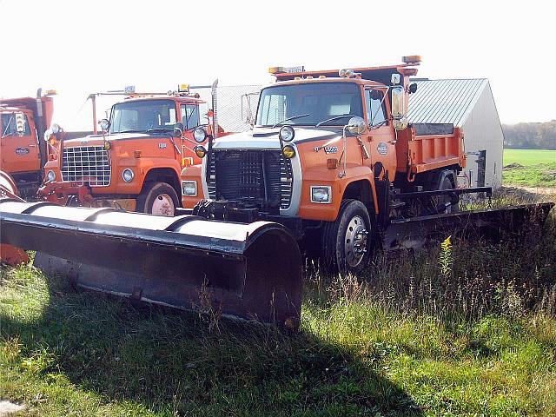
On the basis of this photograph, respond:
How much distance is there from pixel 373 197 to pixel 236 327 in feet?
11.3

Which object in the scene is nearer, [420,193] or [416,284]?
[416,284]

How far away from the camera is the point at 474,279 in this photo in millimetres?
6363

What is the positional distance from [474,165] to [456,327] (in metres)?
21.5

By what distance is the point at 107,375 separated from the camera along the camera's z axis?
16.4 ft

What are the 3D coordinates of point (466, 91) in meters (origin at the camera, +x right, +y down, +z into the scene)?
(8.39, -5.19, 26.50)

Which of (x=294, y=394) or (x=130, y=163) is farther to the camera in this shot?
(x=130, y=163)

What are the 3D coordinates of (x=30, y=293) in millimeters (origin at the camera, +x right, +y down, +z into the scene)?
(-2903, 995, 7012)

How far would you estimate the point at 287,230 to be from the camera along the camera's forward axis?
524 centimetres

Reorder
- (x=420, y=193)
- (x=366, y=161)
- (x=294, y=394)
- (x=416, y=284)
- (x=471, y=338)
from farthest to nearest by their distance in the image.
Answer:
(x=420, y=193), (x=366, y=161), (x=416, y=284), (x=471, y=338), (x=294, y=394)

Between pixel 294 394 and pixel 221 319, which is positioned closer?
pixel 294 394

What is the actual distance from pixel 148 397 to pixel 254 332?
46.2 inches

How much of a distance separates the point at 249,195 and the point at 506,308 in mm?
3363

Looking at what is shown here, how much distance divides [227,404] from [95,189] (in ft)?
23.6

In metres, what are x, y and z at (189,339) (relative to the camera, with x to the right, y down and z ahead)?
(-0.81, 1.20, 5.48)

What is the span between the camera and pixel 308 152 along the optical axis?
23.9 ft

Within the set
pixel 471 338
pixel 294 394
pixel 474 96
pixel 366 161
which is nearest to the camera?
pixel 294 394

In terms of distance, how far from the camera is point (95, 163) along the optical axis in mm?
10664

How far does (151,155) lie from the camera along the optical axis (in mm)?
10805

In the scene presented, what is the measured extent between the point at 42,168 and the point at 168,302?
10.8m

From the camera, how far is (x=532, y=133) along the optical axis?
56719 millimetres

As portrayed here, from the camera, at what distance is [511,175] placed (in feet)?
110

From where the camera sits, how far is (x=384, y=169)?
29.0ft
